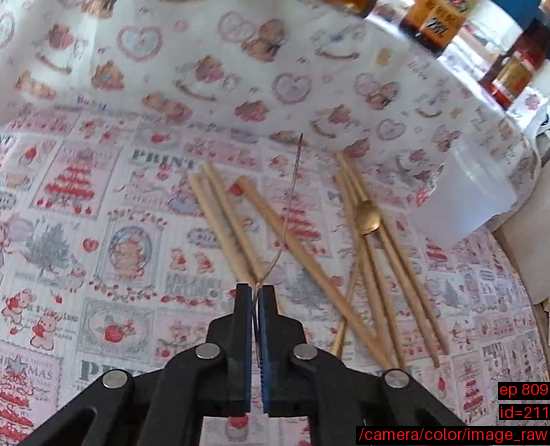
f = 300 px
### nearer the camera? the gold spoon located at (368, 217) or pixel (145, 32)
pixel (145, 32)

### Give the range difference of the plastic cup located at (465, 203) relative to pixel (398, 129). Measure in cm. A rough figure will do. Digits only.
-5

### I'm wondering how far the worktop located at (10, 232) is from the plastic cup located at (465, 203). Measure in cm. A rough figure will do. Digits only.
38

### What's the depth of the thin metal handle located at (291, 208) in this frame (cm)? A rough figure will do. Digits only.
25

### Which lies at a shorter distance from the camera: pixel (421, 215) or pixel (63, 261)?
pixel (63, 261)

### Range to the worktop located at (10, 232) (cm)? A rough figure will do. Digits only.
14

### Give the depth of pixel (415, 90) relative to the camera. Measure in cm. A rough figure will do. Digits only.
26

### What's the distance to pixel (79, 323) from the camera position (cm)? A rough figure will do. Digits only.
13

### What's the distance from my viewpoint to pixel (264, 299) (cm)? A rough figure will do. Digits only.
11

